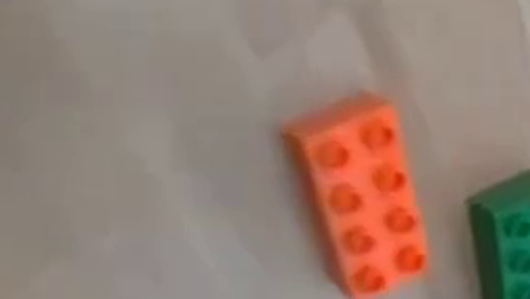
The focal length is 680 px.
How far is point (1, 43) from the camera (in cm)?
18.0
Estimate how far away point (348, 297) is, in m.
0.258
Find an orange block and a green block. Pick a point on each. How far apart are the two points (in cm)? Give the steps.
Orange block: at (345, 142), depth ~ 21.0 cm
Green block: at (518, 209), depth ~ 25.1 cm
Difference across the image ~ 6.8 cm
Depth difference = 25.1 - 21.0 = 4.1 cm
Distance = sqrt(difference across the image**2 + depth difference**2) = sqrt(6.8**2 + 4.1**2) = 7.9 cm
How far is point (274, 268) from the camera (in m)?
0.241
